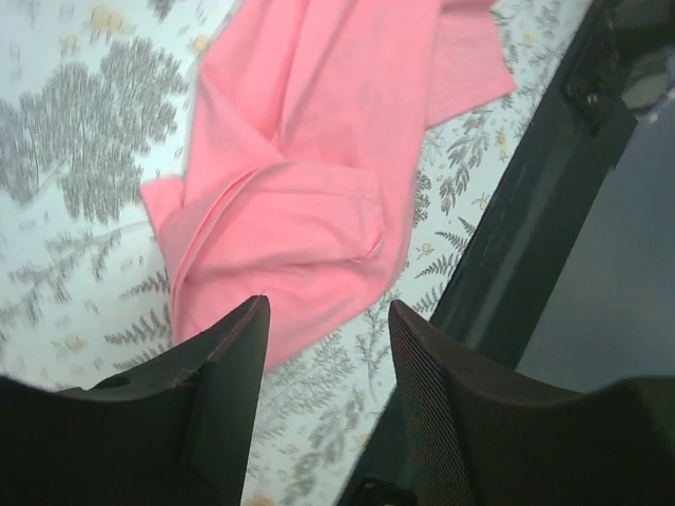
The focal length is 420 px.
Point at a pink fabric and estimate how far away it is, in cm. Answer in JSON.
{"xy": [320, 94], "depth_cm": 30.9}
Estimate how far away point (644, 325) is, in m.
0.497
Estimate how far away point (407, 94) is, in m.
0.335
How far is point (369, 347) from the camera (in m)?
0.348
